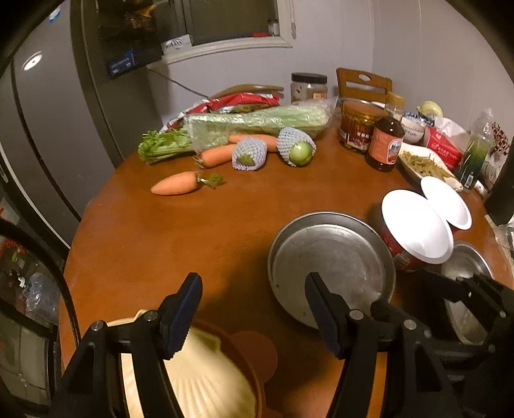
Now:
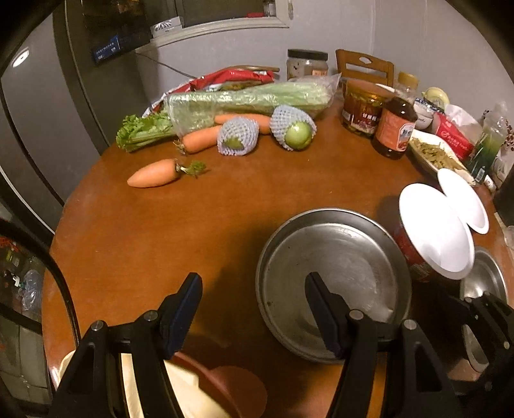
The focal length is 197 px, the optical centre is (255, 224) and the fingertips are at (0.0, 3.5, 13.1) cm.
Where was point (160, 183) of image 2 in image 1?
[182, 192]
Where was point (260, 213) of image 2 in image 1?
[269, 218]
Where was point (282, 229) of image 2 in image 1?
[287, 228]
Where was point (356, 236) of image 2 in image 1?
[348, 234]
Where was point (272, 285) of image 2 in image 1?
[280, 272]
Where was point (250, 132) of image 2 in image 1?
[260, 150]
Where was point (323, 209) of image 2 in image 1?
[321, 212]
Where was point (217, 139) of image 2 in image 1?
[231, 155]
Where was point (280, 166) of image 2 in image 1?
[285, 179]
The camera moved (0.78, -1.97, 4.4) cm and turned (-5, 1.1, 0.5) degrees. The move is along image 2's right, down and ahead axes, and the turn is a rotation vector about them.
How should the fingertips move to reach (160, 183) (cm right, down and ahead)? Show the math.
Match in image 1: (182, 192)
Lens distortion: too large to triangulate
Depth by eye ~ 24.1 cm
Right of the camera ~ -12.8 cm
Down from the camera ~ -5.5 cm
Offset = (right, down, depth) - fingertips = (-12.8, -5.5, 24.1) - (0.0, 3.5, 13.1) = (-12.8, -9.0, 11.0) cm
Would closing now pinch that exact spot? no
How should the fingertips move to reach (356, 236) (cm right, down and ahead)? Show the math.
Match in image 1: (348, 234)
Lens distortion: small
Corrected for the turn = (348, 234) rotated by (5, -1.1, -0.5) degrees = (343, 216)
Shift in y = 216 - 236 = -20 px
Pixels from centre = 216 - 224 = -8 px
Depth = (focal length * move down - pixels from centre * move ahead) / shift = (197 * (-1.97) - (-8) * 4.4) / (-20) = (-388.09 - (-35.2)) / (-20) = -352.89 / (-20) = 17.6 cm
Right of the camera ~ 10.0 cm
Down from the camera ~ 1.2 cm
Offset = (right, down, depth) - fingertips = (10.0, 1.2, 17.6) - (0.0, 3.5, 13.1) = (10.0, -2.3, 4.5) cm
Would closing now pinch that exact spot? no
